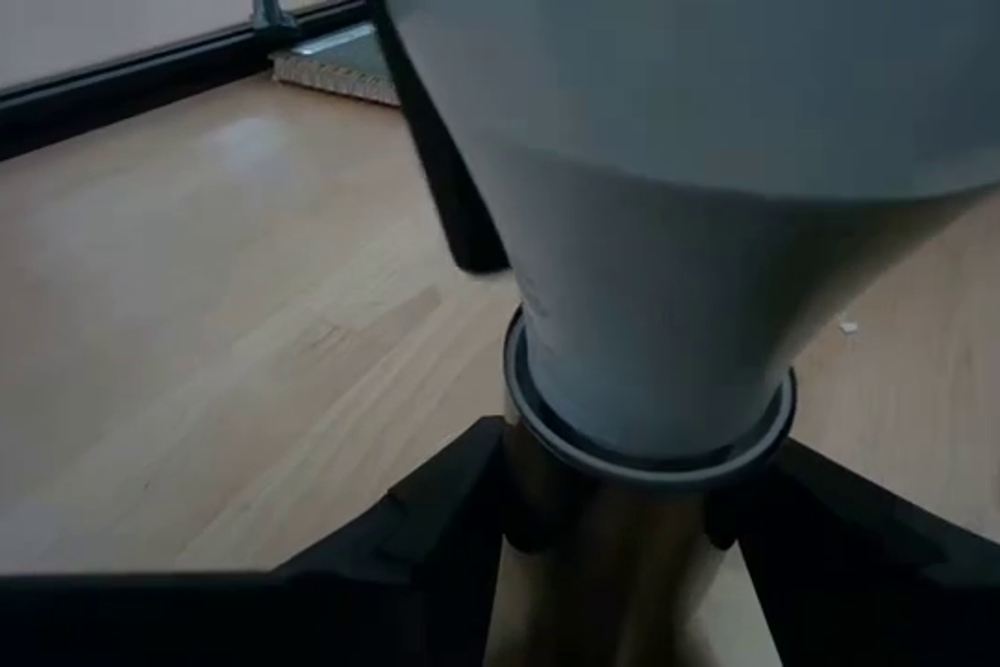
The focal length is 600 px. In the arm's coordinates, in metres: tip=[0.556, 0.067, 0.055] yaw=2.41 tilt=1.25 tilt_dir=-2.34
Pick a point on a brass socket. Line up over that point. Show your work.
Brass socket: at (606, 545)
Spot straight below the gripper: (585, 568)
Error right in the image ≈ -0.005 m (as if seen from straight overhead; perspective puts the point's pixel right of the landing spot)
Error up in the image ≈ -0.026 m (as if seen from straight overhead; perspective puts the point's pixel above the landing spot)
Image right, in the arm's axes = (cos(yaw), sin(yaw)) = (cos(2.41), sin(2.41)) = (-0.744, 0.668)
Image up, in the arm's axes = (-sin(yaw), cos(yaw)) = (-0.668, -0.744)
Move = error right * image right + error up * image up = -0.005 * (-0.744, 0.668) + (-0.026) * (-0.668, -0.744) = (0.021, 0.016) m
New position = tip + move = (0.556, 0.067) + (0.021, 0.016) = (0.577, 0.083) m
Length of the move = sqrt(0.021^2 + 0.016^2) = 0.026 m
Lined up before the move (within 0.02 m)? 0.026 >= 0.02, so no
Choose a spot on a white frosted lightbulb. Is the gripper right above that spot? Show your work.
White frosted lightbulb: at (650, 276)
Spot straight below the gripper: (585, 568)
Error right in the image ≈ -0.009 m (as if seen from straight overhead; perspective puts the point's pixel right of the landing spot)
Error up in the image ≈ -0.032 m (as if seen from straight overhead; perspective puts the point's pixel above the landing spot)
Image right, in the arm's axes = (cos(yaw), sin(yaw)) = (cos(2.41), sin(2.41)) = (-0.744, 0.668)
Image up, in the arm's axes = (-sin(yaw), cos(yaw)) = (-0.668, -0.744)
Move = error right * image right + error up * image up = -0.009 * (-0.744, 0.668) + (-0.032) * (-0.668, -0.744) = (0.028, 0.018) m
New position = tip + move = (0.556, 0.067) + (0.028, 0.018) = (0.584, 0.085) m
Length of the move = sqrt(0.028^2 + 0.018^2) = 0.033 m
Lined up (within 0.02 m)? 0.033 >= 0.02, so no
